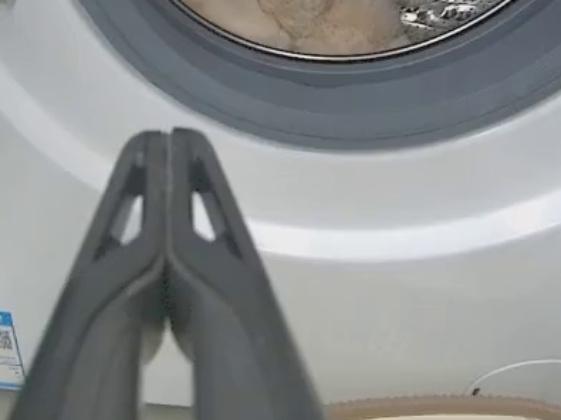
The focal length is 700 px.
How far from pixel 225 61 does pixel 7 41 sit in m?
0.142

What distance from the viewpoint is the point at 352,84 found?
1.531ft

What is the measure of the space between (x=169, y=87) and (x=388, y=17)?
0.235 metres

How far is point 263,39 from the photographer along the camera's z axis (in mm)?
523

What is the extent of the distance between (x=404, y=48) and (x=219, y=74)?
0.462 ft

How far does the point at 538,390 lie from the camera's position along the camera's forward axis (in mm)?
585

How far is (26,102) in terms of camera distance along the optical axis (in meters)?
0.412

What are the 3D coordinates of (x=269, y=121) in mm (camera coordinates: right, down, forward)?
(-9, -55, 431)

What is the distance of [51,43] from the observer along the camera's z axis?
39.0 centimetres

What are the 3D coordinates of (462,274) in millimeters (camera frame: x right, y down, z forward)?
(118, 41, 492)

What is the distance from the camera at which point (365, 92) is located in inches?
17.85

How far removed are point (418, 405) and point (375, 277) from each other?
0.299 ft

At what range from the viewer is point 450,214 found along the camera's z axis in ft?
1.562

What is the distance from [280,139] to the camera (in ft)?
1.446

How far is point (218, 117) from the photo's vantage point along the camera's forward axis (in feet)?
1.398

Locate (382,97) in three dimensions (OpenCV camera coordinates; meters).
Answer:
(0.063, -0.072, 0.447)
